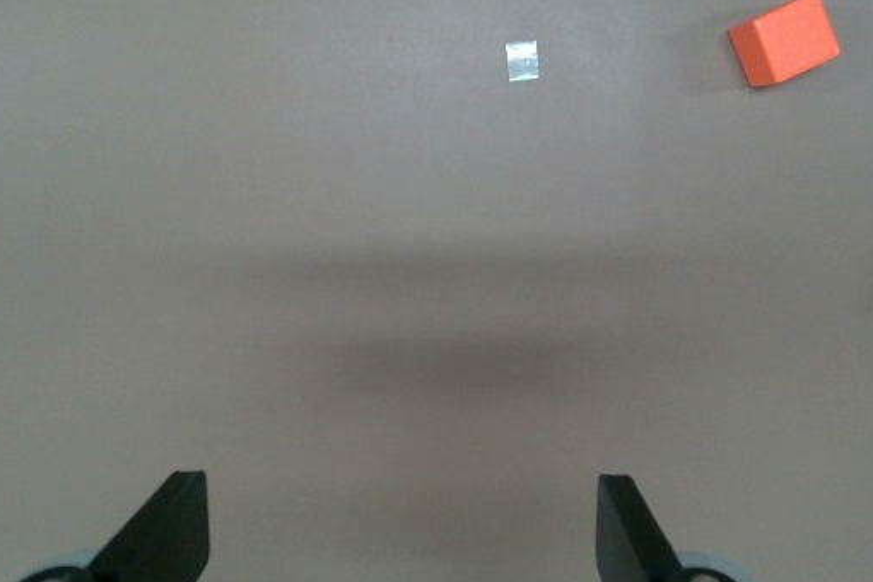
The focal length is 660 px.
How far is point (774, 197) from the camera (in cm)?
53.5
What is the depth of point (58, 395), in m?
0.589
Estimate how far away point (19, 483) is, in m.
0.605
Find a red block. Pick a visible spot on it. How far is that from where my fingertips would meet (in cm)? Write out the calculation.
Where the fingertips would meet: pixel (404, 489), depth ≈ 16.4 cm
Red block: pixel (785, 43), depth ≈ 47.1 cm
Forward = object depth - fingertip depth = 47.1 - 16.4 = 30.7 cm
Right of the fingertips ≈ 25.3 cm
Down from the fingertips ≈ -20.3 cm
Straight-line distance = √(forward² + right² + down²) = √(30.7² + 25.3² + (-20.3)²) = 44.7 cm
